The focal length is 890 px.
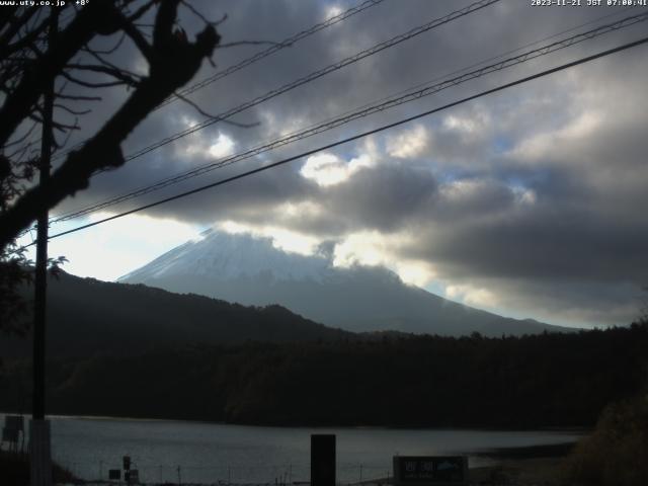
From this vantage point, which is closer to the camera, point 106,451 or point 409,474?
point 409,474

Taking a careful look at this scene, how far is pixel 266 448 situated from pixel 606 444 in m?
35.5

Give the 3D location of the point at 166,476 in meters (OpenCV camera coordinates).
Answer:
(-7.56, 11.21, 42.72)

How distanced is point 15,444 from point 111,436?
48.9 meters

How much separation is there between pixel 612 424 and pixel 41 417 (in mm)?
24806

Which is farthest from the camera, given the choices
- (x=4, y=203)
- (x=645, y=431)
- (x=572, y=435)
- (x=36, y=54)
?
(x=572, y=435)

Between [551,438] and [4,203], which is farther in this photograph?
[551,438]

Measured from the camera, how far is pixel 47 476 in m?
15.6

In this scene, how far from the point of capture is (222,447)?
6450 cm

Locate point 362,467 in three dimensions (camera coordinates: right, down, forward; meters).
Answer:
(2.12, 12.18, 48.31)

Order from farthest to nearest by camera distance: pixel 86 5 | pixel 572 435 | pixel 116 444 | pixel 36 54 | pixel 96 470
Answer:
pixel 572 435 → pixel 116 444 → pixel 96 470 → pixel 36 54 → pixel 86 5

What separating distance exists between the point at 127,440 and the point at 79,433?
966cm

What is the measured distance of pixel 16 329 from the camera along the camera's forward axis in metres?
10.2

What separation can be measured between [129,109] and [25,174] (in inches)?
279

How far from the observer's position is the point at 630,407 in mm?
34750

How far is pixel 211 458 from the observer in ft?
181

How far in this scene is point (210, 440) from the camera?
71250 mm

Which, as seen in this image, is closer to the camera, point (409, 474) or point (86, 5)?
point (86, 5)

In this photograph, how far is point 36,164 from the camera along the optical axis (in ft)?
36.0

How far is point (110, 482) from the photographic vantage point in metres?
29.4

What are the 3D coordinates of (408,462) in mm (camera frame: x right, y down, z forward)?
(1828, 4739, 19234)

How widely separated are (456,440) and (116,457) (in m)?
31.7

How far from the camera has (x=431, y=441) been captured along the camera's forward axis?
72.2 m
